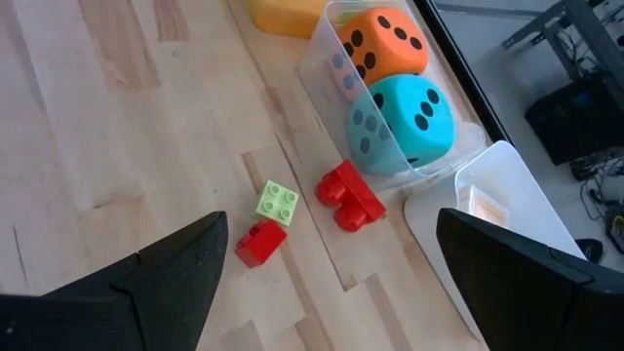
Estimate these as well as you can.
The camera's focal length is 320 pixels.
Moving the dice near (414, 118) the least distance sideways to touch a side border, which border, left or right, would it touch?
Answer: right
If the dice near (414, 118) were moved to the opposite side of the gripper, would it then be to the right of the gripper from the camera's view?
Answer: no
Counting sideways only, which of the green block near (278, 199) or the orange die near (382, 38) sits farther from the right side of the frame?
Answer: the green block
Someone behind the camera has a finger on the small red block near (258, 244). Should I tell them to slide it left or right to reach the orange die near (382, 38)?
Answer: right
